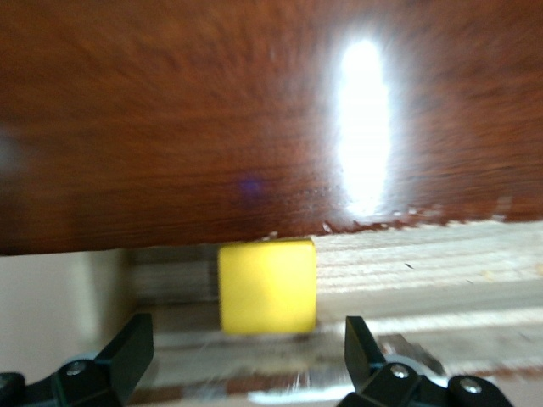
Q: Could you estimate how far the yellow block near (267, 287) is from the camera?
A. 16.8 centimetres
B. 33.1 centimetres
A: A
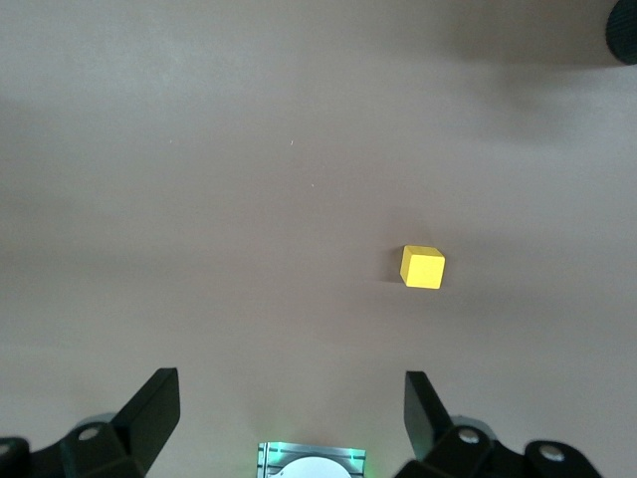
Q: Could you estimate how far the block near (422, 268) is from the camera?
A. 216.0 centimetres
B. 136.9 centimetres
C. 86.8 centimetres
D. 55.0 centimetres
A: D
